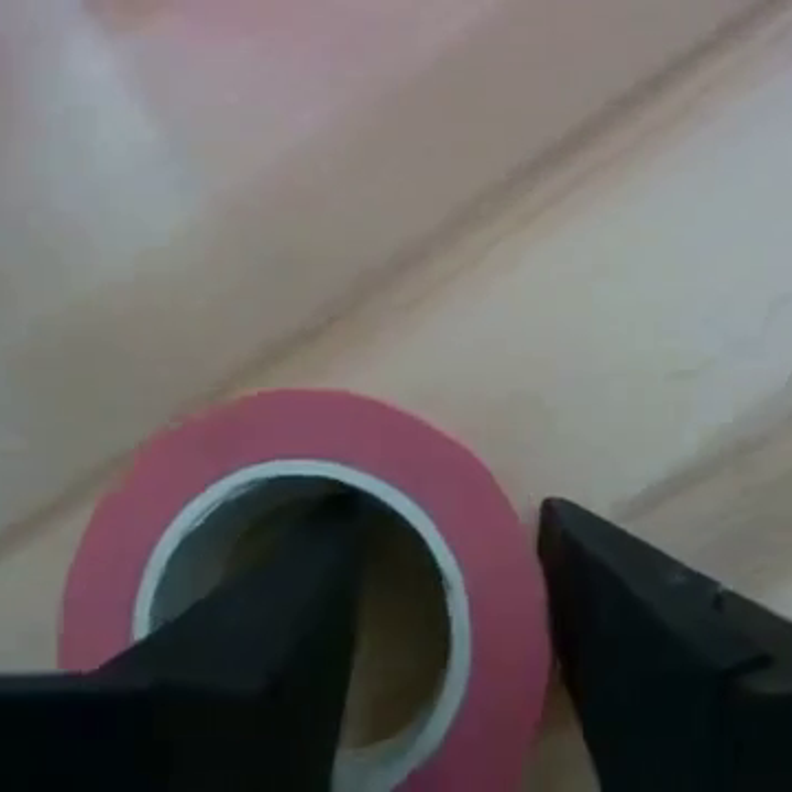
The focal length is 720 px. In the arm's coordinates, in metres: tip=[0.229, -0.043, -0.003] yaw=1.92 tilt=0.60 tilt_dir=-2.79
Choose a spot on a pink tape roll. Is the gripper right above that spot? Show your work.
Pink tape roll: pixel (304, 427)
Spot straight below the gripper: (452, 527)
Error right in the picture ≈ -0.020 m
Error up in the picture ≈ 0.012 m
Picture right, in the arm's axes = (cos(yaw), sin(yaw)) = (cos(1.92), sin(1.92)) = (-0.342, 0.940)
Picture up, in the arm's axes = (-sin(yaw), cos(yaw)) = (-0.940, -0.342)
Move = error right × picture right + error up × picture up = -0.020 × (-0.342, 0.940) + 0.012 × (-0.940, -0.342) = (-0.004, -0.023) m
Target = tip + move = (0.229, -0.043) + (-0.004, -0.023) = (0.225, -0.066) m
Distance to move = √((-0.004)² + (-0.023)²) = 0.023 m
Lined up (within 0.02 m)? 0.023 ≥ 0.02, so no
